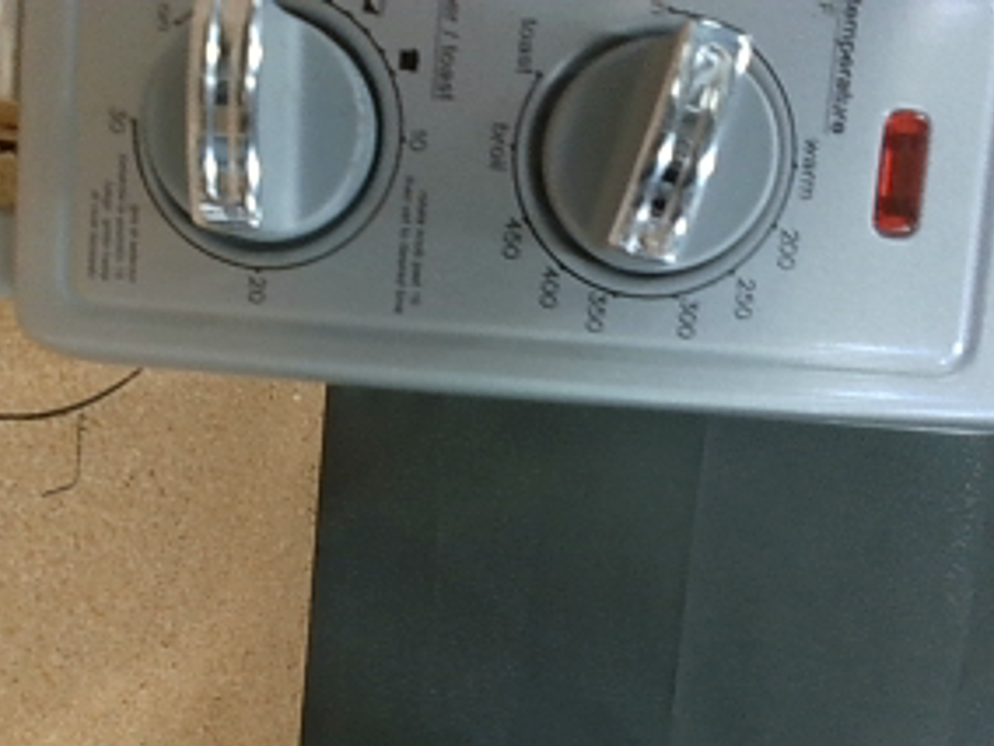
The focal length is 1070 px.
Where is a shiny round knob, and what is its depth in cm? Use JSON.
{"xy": [663, 148], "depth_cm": 14.5}
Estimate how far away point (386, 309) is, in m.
0.172
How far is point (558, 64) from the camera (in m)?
0.166
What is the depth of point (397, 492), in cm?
55.4
